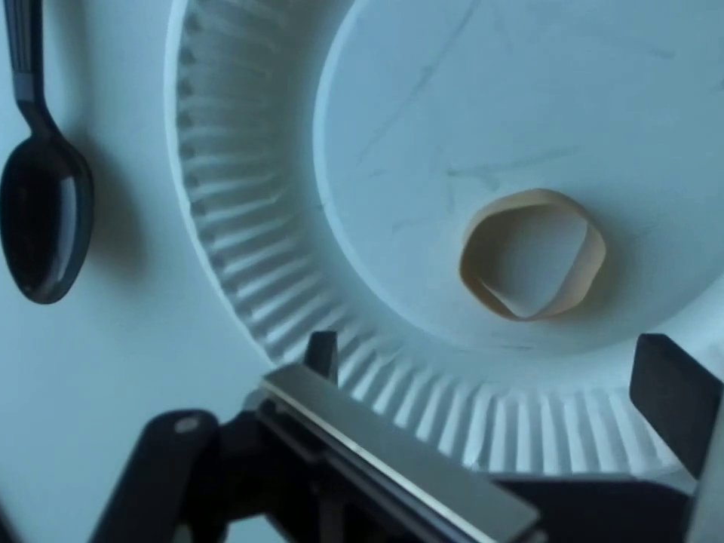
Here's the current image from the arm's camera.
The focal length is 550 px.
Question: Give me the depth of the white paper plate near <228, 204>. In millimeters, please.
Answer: 183 mm.

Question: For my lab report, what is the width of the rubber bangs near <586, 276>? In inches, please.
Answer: Somewhere near 1.7 in.

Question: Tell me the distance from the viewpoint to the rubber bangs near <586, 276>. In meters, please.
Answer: That's 0.177 m.

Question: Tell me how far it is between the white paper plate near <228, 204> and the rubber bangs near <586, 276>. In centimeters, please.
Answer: It comes to 11.9 cm.

